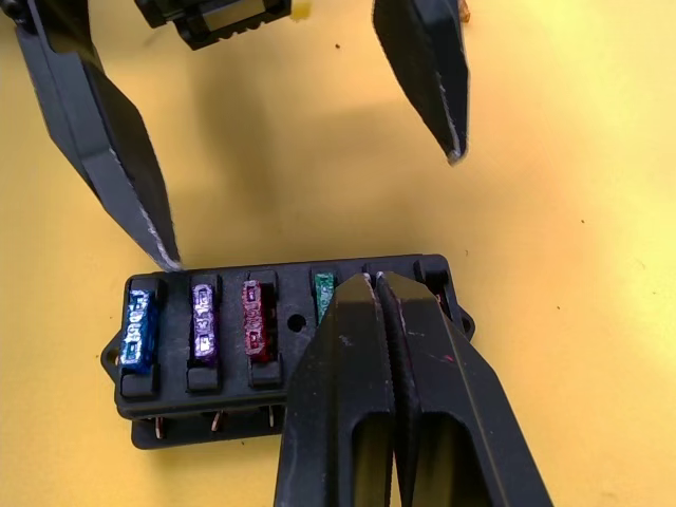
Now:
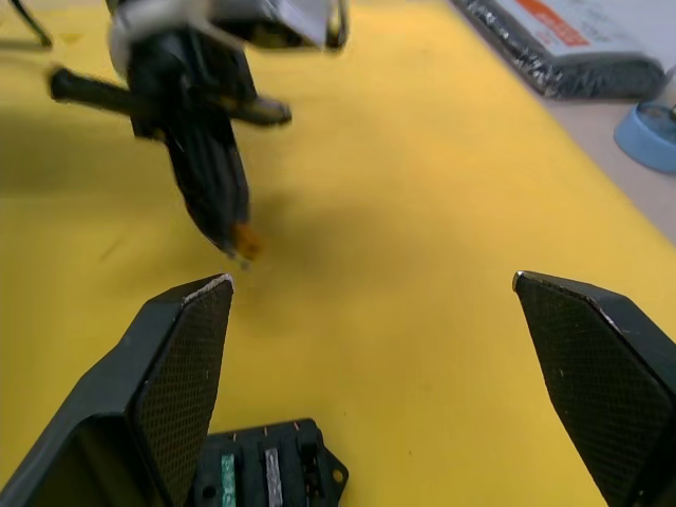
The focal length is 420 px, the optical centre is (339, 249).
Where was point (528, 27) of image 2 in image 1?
out of view
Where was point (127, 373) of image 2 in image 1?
on the gripper
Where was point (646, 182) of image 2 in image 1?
out of view
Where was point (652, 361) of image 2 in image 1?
on the gripper
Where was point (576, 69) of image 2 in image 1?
out of view
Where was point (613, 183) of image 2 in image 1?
out of view
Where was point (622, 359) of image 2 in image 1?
on the gripper
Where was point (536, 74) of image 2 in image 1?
out of view
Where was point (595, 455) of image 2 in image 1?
on the gripper
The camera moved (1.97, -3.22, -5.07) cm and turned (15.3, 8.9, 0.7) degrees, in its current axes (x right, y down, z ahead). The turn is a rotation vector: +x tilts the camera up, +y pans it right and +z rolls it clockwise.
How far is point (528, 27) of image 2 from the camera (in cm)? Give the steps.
Same point in image 1: out of view, so can't triangulate
Estimated depth ≈ 49.9 cm
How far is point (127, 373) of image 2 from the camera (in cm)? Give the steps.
Same point in image 1: it moves with the camera, so can't triangulate
Estimated depth ≈ 6.1 cm
